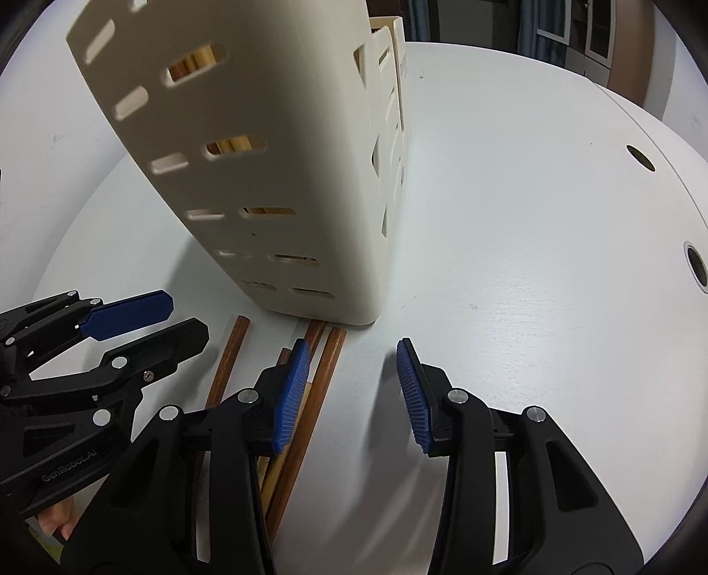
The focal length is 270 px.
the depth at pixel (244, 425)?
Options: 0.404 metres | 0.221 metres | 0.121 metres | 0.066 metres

0.066 metres

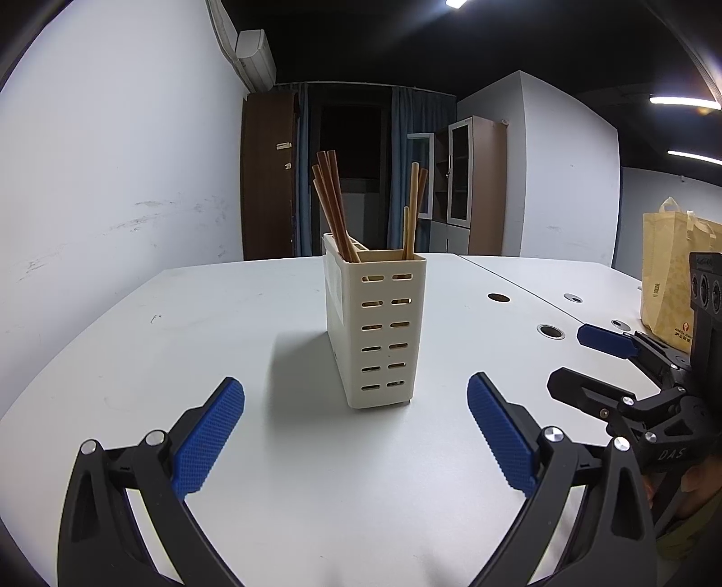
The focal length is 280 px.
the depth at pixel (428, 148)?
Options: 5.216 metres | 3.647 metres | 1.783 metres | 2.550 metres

2.550 metres

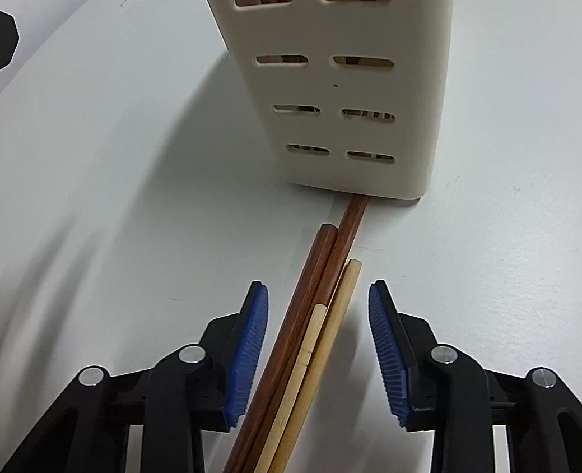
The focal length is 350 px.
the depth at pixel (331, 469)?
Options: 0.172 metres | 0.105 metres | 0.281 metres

0.105 metres

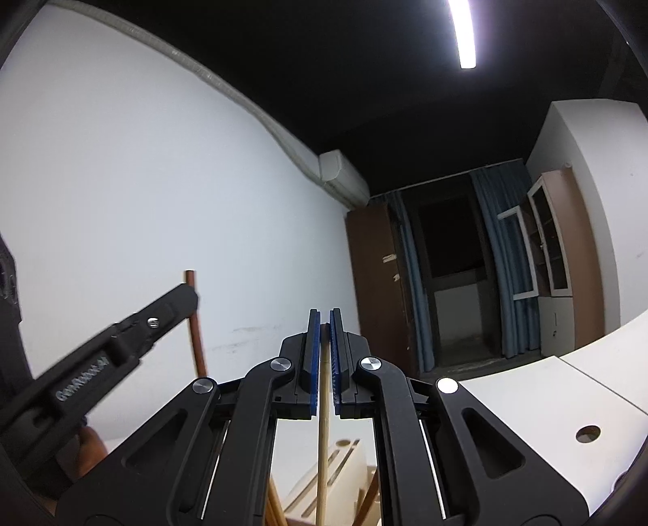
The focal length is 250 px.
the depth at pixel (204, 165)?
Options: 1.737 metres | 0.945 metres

0.945 metres

